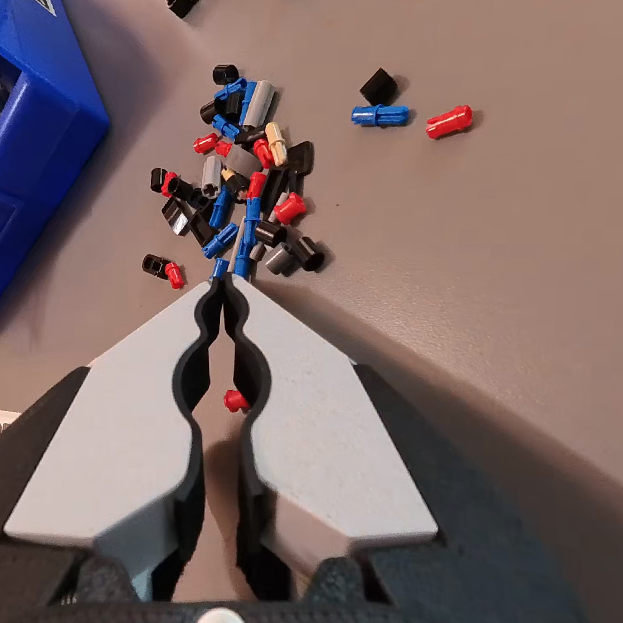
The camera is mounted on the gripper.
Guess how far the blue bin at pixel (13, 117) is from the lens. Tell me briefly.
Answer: Around 184 mm.
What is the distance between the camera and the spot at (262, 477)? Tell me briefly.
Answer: Roughly 70 mm from the viewpoint.
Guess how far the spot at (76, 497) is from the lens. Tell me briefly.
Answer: About 61 mm from the camera.
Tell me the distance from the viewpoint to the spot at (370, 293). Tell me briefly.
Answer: The depth is 130 mm.
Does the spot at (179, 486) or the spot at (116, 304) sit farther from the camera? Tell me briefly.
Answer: My answer is the spot at (116, 304).
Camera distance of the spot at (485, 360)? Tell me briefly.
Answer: Close to 111 mm.
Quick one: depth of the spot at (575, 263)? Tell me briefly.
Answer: The spot at (575, 263) sits about 107 mm away.
